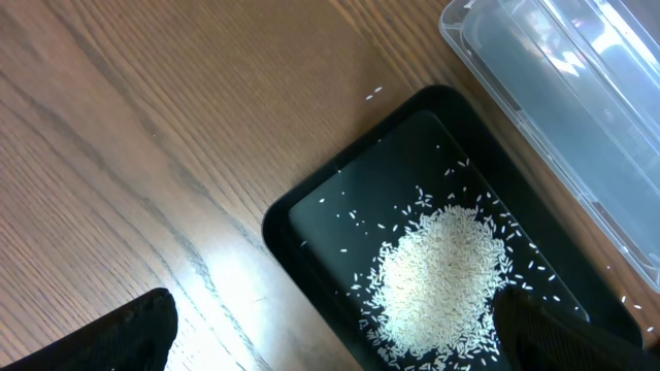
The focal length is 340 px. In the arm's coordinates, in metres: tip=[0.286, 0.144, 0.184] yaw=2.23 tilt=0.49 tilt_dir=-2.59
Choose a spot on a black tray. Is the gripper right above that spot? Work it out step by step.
Black tray: pixel (431, 134)
Where the gripper would land: (317, 233)
Error right in the image ≈ 0.097 m
Error up in the image ≈ 0.086 m
Image right, in the arm's axes = (cos(yaw), sin(yaw)) = (cos(2.23), sin(2.23)) = (-0.612, 0.790)
Image up, in the arm's axes = (-sin(yaw), cos(yaw)) = (-0.790, -0.612)
Move = error right · image right + error up · image up = 0.097 · (-0.612, 0.790) + 0.086 · (-0.790, -0.612) = (-0.127, 0.024) m
New position = tip + move = (0.286, 0.144) + (-0.127, 0.024) = (0.159, 0.168) m
Length of the move = √((-0.127)² + 0.024²) = 0.129 m
Lined up (within 0.02 m)? 0.129 ≥ 0.02, so no
